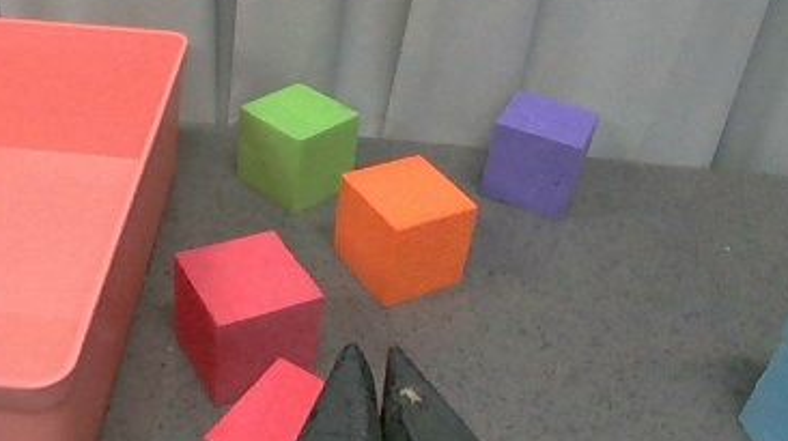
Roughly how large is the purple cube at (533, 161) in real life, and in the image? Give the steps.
Physical size: about 8.0 cm
Edge pixels: (519, 205), (554, 99)
Apparent size = sqrt((554 - 519)^2 + (205 - 99)^2) = 112 px
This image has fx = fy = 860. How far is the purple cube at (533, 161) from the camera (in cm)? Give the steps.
Depth = focal length * physical size / apparent size = 860 * 8.0 / 112 = 61.4 cm
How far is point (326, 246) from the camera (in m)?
0.574
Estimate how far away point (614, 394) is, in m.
0.478
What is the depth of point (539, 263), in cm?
57.4
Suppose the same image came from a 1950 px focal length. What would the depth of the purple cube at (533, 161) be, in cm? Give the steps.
Depth = focal length * physical size / apparent size = 1950 * 8.0 / 112 = 139.3 cm
